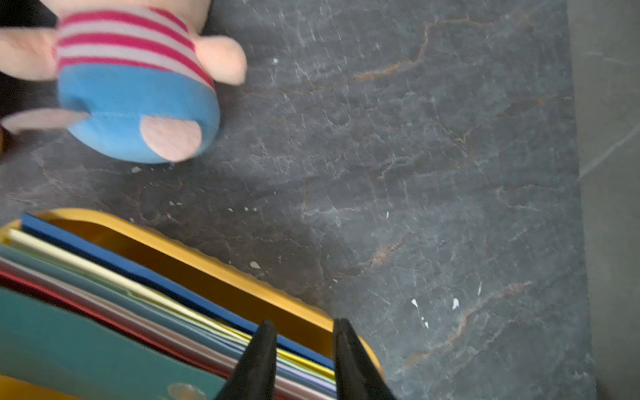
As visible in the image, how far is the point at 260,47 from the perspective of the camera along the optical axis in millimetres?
206

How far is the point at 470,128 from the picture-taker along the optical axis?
24.6cm

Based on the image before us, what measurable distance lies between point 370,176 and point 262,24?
16.6cm

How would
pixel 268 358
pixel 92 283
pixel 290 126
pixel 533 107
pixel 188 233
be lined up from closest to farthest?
pixel 268 358
pixel 92 283
pixel 188 233
pixel 290 126
pixel 533 107

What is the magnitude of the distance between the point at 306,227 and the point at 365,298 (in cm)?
8.4

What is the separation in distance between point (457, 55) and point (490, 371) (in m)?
0.318

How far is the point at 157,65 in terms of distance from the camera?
0.121m

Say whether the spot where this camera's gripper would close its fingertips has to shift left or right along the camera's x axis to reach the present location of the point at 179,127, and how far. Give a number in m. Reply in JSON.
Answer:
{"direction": "left", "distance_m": 0.074}

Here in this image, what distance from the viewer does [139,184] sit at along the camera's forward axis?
179mm

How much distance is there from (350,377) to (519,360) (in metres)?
0.299

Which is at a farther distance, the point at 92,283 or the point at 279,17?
the point at 279,17

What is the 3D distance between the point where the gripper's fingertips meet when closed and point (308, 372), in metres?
0.048

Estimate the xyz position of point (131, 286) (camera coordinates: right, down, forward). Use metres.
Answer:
(-0.087, 0.039, 0.110)

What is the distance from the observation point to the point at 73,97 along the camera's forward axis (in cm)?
11.7

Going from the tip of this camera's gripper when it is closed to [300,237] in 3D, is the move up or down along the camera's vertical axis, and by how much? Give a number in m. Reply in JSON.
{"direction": "up", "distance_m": 0.020}

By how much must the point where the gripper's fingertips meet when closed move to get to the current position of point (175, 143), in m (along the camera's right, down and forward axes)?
(-0.076, -0.081, 0.032)

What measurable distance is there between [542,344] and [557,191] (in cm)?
16.4

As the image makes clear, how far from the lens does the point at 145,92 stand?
11.9 centimetres

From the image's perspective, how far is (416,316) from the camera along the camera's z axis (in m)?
0.220

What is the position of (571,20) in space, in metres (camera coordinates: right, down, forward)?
(0.339, -0.216, 0.288)

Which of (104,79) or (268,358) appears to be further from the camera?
(104,79)

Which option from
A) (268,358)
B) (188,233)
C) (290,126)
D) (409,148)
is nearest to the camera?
(268,358)

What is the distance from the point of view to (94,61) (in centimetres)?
11.5

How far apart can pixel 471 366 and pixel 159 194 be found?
33.5 centimetres

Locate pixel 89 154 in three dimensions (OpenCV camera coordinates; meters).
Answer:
(-0.170, -0.034, 0.174)

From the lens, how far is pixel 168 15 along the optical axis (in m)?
0.128

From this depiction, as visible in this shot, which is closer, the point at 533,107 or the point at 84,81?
the point at 84,81
